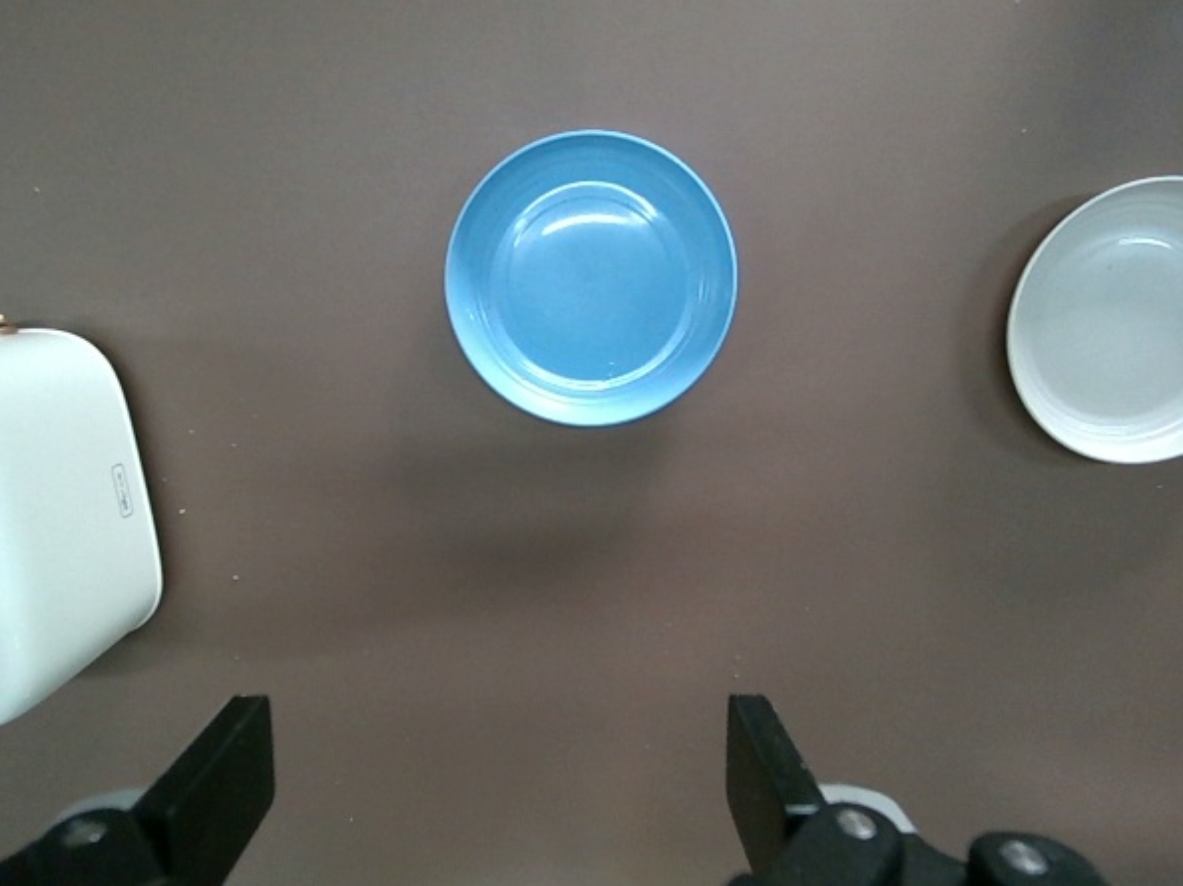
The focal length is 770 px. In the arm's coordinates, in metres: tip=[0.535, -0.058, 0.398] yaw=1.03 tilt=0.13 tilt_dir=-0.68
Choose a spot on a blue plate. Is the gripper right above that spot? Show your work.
Blue plate: at (592, 251)
Spot straight below the gripper: (547, 386)
Error right in the image ≈ 0.033 m
Error up in the image ≈ 0.092 m
Image right, in the arm's axes = (cos(yaw), sin(yaw)) = (cos(1.03), sin(1.03)) = (0.515, 0.857)
Image up, in the arm's axes = (-sin(yaw), cos(yaw)) = (-0.857, 0.515)
Move = error right × image right + error up × image up = 0.033 × (0.515, 0.857) + 0.092 × (-0.857, 0.515) = (-0.062, 0.076) m
Goal = tip + move = (0.535, -0.058) + (-0.062, 0.076) = (0.473, 0.018) m
Length of the move = √((-0.062)² + 0.076²) = 0.098 m
Lined up (within 0.02 m)? 0.098 ≥ 0.02, so no
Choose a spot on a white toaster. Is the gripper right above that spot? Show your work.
White toaster: at (20, 435)
Spot straight below the gripper: (547, 386)
Error right in the image ≈ -0.305 m
Error up in the image ≈ -0.003 m
Image right, in the arm's axes = (cos(yaw), sin(yaw)) = (cos(1.03), sin(1.03)) = (0.515, 0.857)
Image up, in the arm's axes = (-sin(yaw), cos(yaw)) = (-0.857, 0.515)
Move = error right × image right + error up × image up = -0.305 × (0.515, 0.857) + (-0.003) × (-0.857, 0.515) = (-0.155, -0.263) m
Goal = tip + move = (0.535, -0.058) + (-0.155, -0.263) = (0.380, -0.321) m
Length of the move = √((-0.155)² + (-0.263)²) = 0.305 m
Lined up (within 0.02 m)? 0.305 ≥ 0.02, so no
